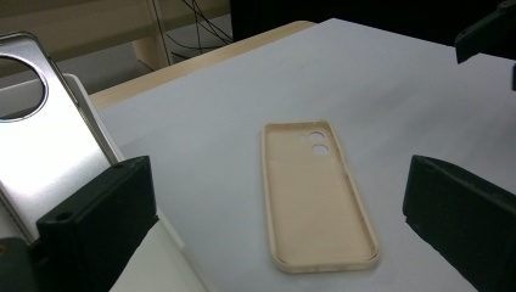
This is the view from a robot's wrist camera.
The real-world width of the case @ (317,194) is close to 8 centimeters.
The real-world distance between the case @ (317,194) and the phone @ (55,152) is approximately 23 centimeters.
